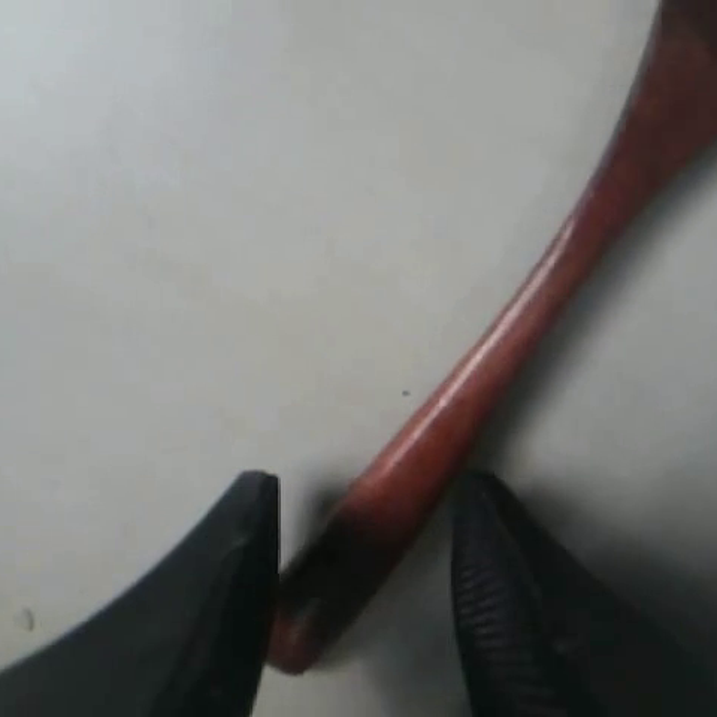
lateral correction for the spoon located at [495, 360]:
Right: 2.0 centimetres
